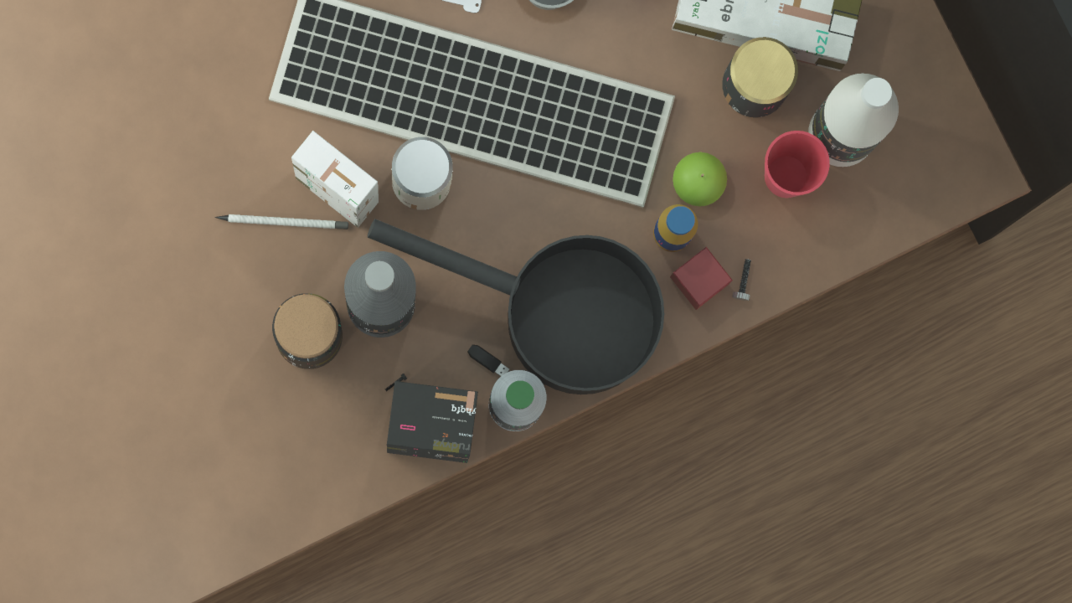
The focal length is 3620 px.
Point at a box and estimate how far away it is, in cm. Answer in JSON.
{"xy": [335, 179], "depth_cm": 384.8}
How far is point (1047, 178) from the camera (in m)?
4.143
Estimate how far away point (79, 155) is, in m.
4.019
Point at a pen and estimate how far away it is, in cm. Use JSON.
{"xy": [285, 221], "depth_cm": 401.2}
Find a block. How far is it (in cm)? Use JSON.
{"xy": [701, 278], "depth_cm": 398.5}
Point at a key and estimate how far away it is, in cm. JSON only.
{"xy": [467, 4], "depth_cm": 404.8}
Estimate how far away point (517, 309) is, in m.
4.017
